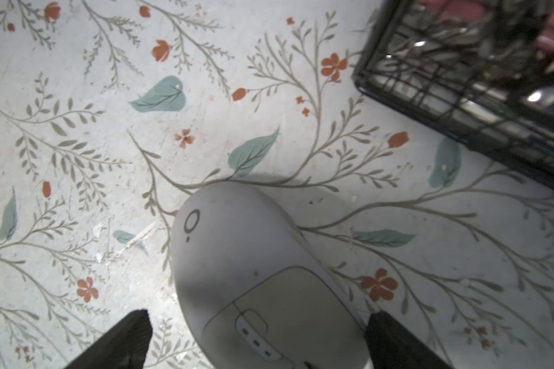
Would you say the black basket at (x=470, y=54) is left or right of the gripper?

Right.

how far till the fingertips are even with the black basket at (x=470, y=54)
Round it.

That'd be 0.04 metres.

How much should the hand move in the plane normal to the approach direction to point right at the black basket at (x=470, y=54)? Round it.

Go 0.08 metres right and 0.09 metres up.

